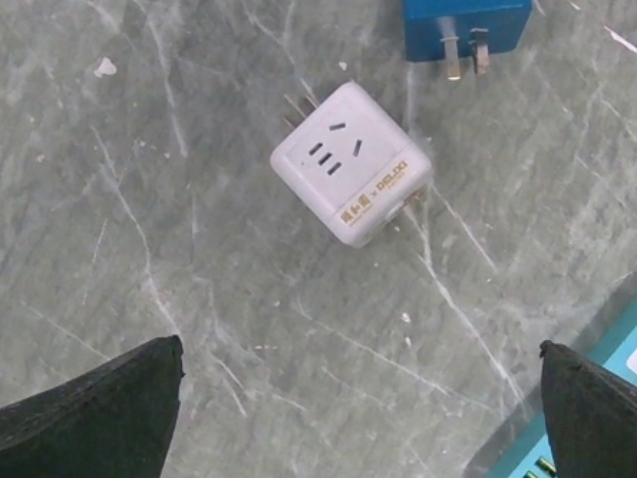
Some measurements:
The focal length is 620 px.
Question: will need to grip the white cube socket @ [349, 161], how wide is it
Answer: 5.6 centimetres.

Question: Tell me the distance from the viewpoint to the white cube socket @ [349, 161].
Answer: 28.7 centimetres.

